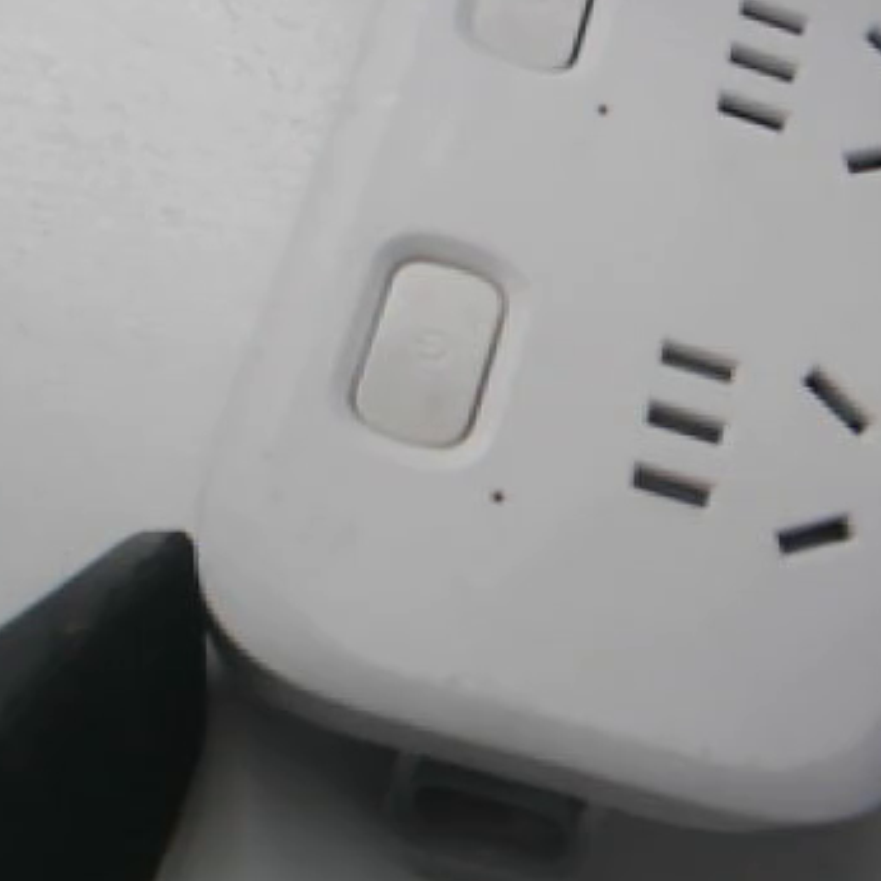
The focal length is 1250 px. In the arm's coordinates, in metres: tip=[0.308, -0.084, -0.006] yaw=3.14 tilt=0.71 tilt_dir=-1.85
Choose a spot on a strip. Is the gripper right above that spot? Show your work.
Strip: at (599, 584)
Spot straight below the gripper: (586, 682)
Gap right in the image ~ -0.005 m
Gap up in the image ~ 0.006 m
Image right, in the arm's axes = (cos(yaw), sin(yaw)) = (cos(3.14), sin(3.14)) = (-1.000, 0.002)
Image up, in the arm's axes = (-sin(yaw), cos(yaw)) = (-0.002, -1.000)
Move = gap right * image right + gap up * image up = -0.005 * (-1.000, 0.002) + 0.006 * (-0.002, -1.000) = (0.005, -0.006) m
Target = tip + move = (0.308, -0.084) + (0.005, -0.006) = (0.313, -0.090) m
Length of the move = sqrt(0.005**2 + (-0.006)**2) = 0.008 m
Lined up (within 0.02 m)? 0.008 < 0.02, so yes
